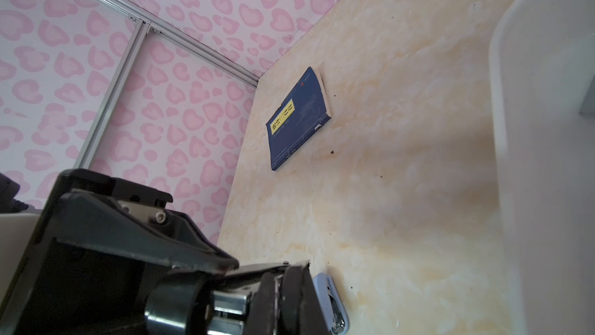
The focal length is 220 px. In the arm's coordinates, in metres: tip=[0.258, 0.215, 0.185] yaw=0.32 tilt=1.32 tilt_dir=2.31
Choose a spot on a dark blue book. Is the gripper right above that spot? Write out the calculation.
Dark blue book: at (301, 114)
Going straight down, the gripper lands at: (469, 303)
Offset right in the picture ≈ -0.159 m
Offset up in the picture ≈ 0.319 m
Picture right, in the arm's axes = (cos(yaw), sin(yaw)) = (cos(0.32), sin(0.32)) = (0.949, 0.315)
Picture up, in the arm's axes = (-sin(yaw), cos(yaw)) = (-0.315, 0.949)
Move = offset right · picture right + offset up · picture up = -0.159 · (0.949, 0.315) + 0.319 · (-0.315, 0.949) = (-0.251, 0.253) m
New position = tip + move = (0.258, 0.215) + (-0.251, 0.253) = (0.007, 0.468) m
Distance to move = √((-0.251)² + 0.253²) = 0.356 m
Lined up (within 0.02 m)? 0.356 ≥ 0.02, so no
